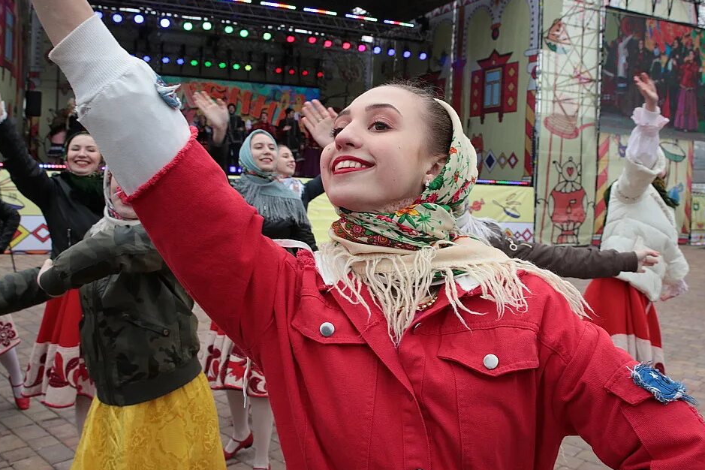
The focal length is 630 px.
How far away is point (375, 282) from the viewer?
4.17 feet

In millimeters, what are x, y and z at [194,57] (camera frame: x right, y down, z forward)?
(-4415, -4973, 17731)

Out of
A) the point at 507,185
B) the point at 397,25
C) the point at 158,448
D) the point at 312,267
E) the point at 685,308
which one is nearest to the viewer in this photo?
the point at 312,267

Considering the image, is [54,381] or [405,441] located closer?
[405,441]

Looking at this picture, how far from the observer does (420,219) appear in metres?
1.29

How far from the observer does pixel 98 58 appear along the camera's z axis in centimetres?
102

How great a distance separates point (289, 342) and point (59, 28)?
2.19ft

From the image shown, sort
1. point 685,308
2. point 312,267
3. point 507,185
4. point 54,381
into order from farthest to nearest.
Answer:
1. point 507,185
2. point 685,308
3. point 54,381
4. point 312,267

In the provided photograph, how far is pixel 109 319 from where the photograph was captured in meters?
2.46

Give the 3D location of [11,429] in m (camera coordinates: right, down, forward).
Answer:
(-2.22, 1.27, 4.33)

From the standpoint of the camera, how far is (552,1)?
13.0m

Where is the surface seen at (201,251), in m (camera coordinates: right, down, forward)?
(-0.25, 0.03, 1.08)

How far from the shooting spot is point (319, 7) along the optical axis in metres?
18.2

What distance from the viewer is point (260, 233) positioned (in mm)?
1195

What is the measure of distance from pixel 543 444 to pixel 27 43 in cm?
1659

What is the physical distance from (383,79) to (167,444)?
17330 millimetres

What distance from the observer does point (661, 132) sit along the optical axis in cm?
1595

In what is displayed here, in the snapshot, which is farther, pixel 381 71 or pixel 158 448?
pixel 381 71

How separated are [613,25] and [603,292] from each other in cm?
1336

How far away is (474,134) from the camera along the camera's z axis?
1566 centimetres

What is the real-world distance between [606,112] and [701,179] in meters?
6.78

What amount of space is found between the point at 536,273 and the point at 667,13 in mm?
19079
